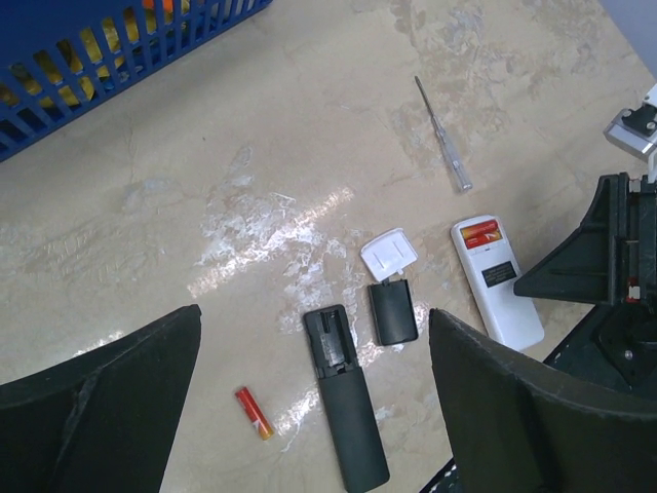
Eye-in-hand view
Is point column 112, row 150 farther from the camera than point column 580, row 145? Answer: Nope.
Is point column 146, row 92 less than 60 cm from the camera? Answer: Yep.
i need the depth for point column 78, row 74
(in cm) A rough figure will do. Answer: 28
